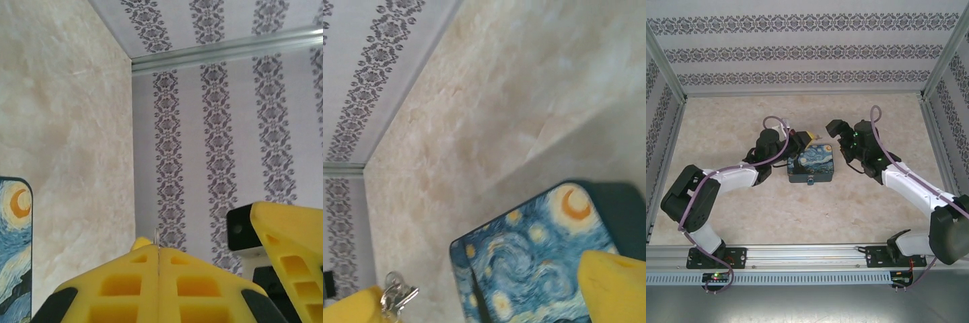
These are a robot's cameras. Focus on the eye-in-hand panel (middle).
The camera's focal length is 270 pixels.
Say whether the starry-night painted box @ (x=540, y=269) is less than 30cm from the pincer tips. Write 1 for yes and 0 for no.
1
